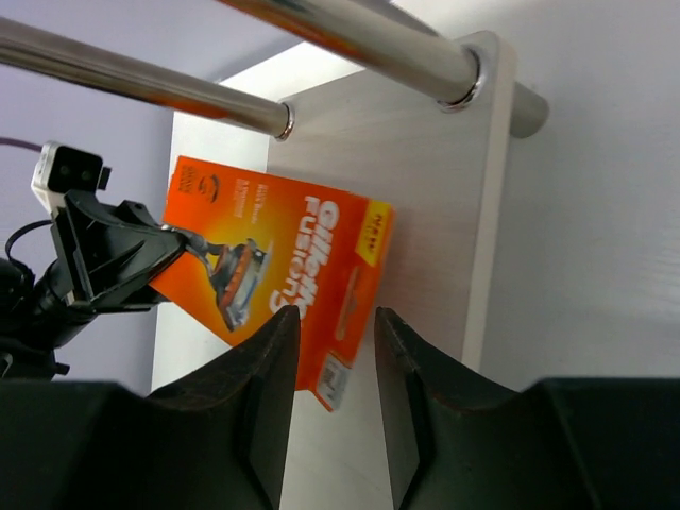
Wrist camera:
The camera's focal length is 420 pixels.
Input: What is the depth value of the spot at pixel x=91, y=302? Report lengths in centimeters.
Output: That's 30.9 centimeters.
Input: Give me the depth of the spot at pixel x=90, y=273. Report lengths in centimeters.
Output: The spot at pixel x=90, y=273 sits about 31.2 centimeters away.
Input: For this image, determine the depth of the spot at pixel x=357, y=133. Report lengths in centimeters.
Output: I'd say 24.9 centimeters.
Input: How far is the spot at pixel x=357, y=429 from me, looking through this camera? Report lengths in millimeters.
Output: 236 millimeters, roughly.
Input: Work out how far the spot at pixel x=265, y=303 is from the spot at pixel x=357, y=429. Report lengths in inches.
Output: Around 3.5 inches.
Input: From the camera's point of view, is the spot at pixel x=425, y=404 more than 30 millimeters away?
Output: yes
